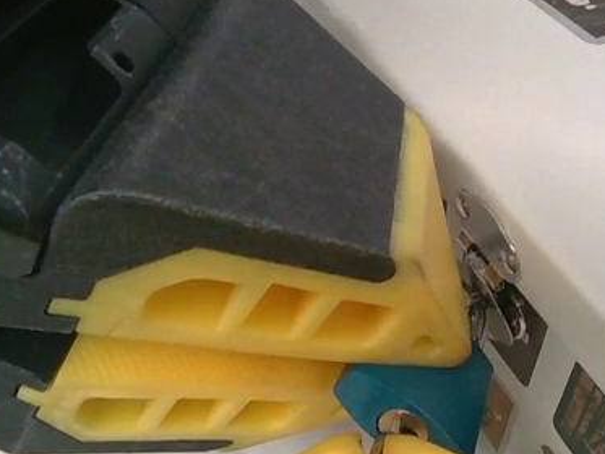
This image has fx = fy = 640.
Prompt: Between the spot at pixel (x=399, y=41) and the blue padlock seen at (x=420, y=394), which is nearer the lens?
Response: blue padlock seen at (x=420, y=394)

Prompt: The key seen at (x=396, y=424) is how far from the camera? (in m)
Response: 0.097

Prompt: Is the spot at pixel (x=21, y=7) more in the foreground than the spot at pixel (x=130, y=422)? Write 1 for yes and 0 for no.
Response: 1

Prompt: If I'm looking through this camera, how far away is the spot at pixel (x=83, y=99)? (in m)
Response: 0.079

